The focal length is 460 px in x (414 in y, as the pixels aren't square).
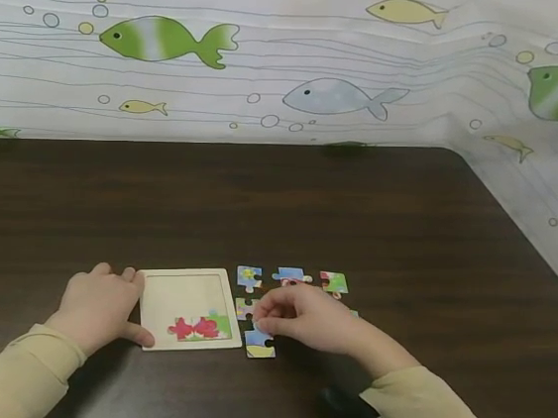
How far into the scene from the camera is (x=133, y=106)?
0.64 m

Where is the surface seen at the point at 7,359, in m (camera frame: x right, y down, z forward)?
(-0.222, 0.142, 0.350)

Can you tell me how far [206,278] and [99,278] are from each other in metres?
0.15

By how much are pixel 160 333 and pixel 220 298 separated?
0.286 feet

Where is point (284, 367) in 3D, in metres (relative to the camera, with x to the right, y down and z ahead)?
(0.002, 0.184, 0.519)

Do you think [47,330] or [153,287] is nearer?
[47,330]

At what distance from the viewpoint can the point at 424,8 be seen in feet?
1.96

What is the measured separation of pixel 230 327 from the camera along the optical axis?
540 mm

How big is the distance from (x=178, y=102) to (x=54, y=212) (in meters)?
0.25

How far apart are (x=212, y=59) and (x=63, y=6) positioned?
0.664 feet

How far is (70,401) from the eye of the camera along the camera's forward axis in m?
0.44

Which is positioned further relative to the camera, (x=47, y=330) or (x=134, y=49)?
(x=134, y=49)

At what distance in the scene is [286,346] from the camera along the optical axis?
54.3 cm

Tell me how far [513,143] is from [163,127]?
515 mm

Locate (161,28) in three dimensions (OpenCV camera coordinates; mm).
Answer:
(-140, -248, 537)

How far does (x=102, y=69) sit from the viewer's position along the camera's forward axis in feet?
1.85

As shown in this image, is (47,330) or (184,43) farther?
(184,43)

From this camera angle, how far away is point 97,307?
413 mm

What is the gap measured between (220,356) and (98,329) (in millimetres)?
159

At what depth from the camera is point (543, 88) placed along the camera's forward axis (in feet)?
2.33

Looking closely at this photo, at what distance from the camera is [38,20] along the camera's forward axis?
0.48 metres
